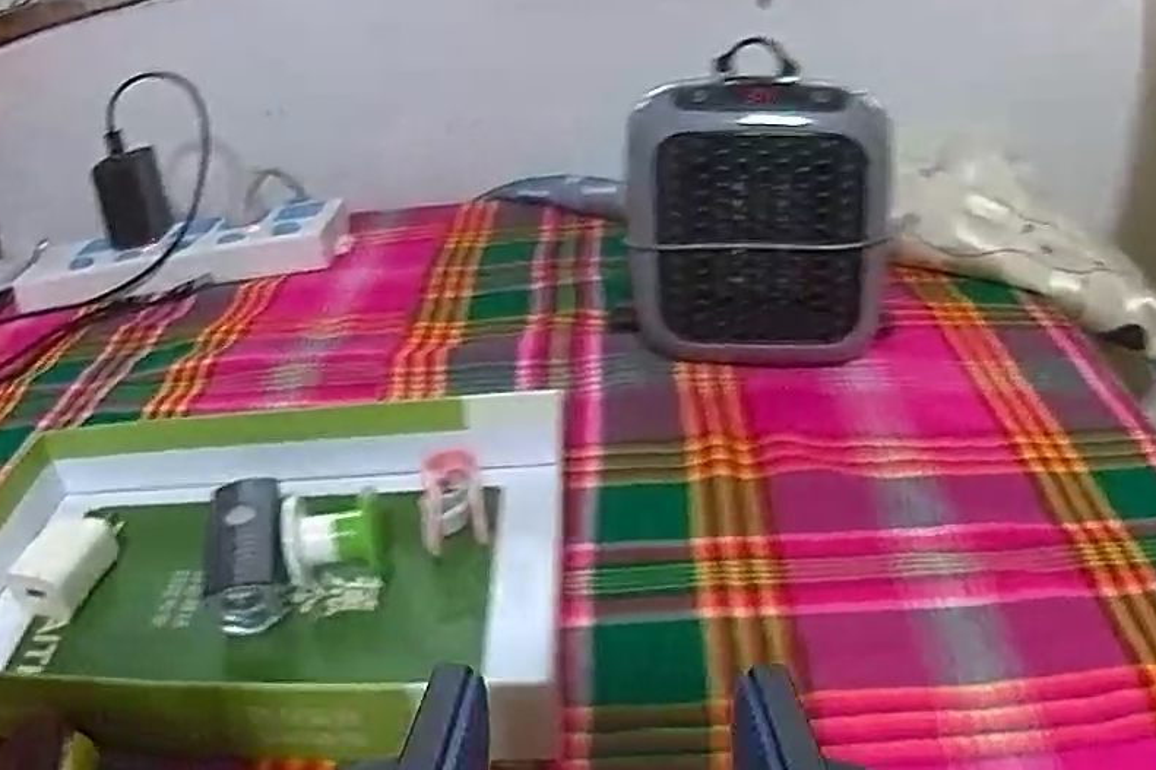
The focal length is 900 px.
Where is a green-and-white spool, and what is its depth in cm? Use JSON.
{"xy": [335, 535], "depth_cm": 29.9}
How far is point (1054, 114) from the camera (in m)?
0.58
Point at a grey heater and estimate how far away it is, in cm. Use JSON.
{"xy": [757, 222], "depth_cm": 37.3}
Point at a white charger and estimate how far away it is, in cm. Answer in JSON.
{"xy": [66, 566], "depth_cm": 29.5}
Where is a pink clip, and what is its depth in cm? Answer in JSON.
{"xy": [449, 494], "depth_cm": 32.5}
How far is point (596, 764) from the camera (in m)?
0.25
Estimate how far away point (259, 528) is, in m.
0.30
